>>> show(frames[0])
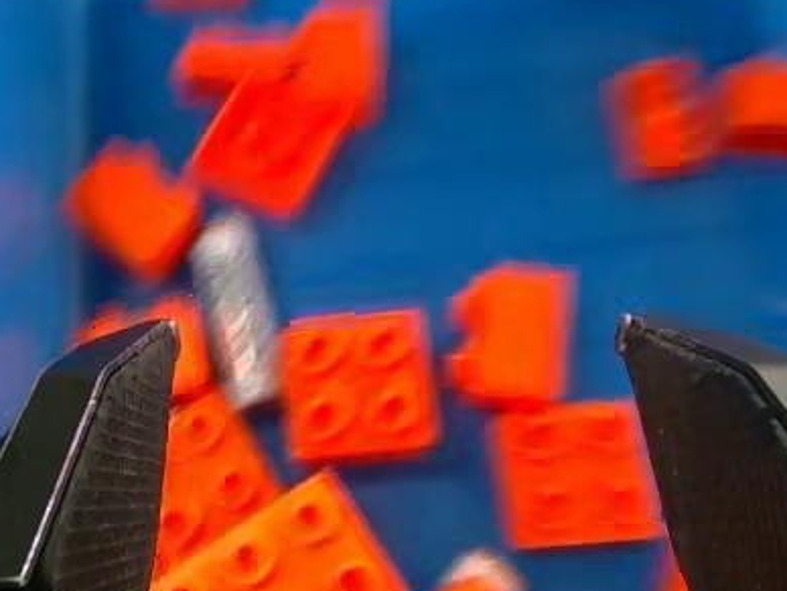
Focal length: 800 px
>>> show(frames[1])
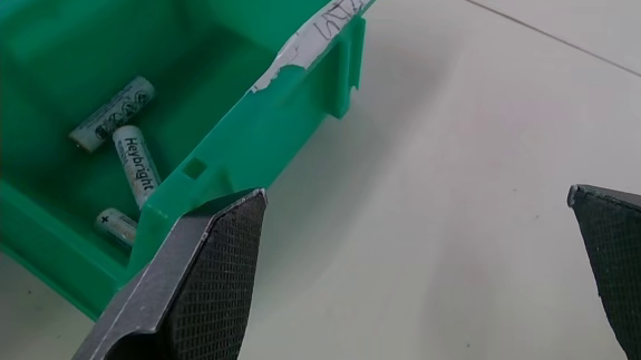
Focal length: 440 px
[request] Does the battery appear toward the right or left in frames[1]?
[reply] left
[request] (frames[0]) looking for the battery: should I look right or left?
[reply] left
